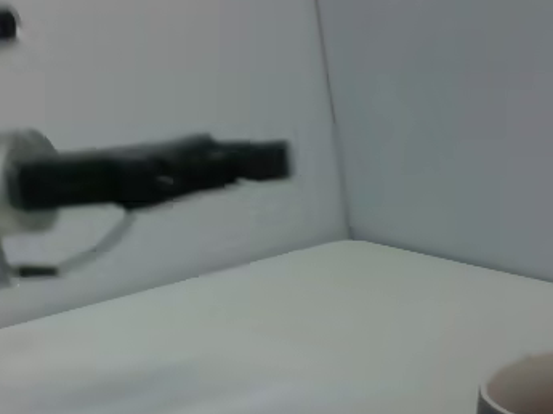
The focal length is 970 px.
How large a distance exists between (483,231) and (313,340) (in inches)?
8.02

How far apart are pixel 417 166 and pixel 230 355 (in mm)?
289

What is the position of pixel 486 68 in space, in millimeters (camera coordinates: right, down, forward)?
(166, -110, 781)

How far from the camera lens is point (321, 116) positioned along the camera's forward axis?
3.299 ft

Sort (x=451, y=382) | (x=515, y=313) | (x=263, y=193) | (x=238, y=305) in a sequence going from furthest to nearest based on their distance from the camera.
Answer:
1. (x=263, y=193)
2. (x=238, y=305)
3. (x=515, y=313)
4. (x=451, y=382)

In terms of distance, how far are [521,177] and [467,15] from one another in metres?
0.137

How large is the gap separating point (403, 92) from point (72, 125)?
0.303m

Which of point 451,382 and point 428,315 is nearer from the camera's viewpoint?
point 451,382

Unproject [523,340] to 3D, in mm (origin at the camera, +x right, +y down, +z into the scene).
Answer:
(164, 89, 646)

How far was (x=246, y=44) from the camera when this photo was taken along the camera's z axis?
3.155ft

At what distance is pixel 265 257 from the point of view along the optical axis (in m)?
0.990

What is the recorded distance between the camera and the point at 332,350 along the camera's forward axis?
26.69 inches

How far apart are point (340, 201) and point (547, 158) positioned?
31.8cm

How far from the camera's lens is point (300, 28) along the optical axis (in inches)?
38.84

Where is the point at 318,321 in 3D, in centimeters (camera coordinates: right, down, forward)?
(3.2, 8.9, 75.1)

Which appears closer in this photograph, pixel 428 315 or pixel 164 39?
pixel 428 315

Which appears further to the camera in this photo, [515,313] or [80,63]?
[80,63]

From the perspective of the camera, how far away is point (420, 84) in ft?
2.827

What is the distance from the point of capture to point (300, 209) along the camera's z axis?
1005 mm

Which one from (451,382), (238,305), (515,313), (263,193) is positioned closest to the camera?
(451,382)

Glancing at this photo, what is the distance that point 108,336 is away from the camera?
31.13 inches

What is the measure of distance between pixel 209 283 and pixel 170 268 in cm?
4.8

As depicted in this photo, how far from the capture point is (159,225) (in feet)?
3.083
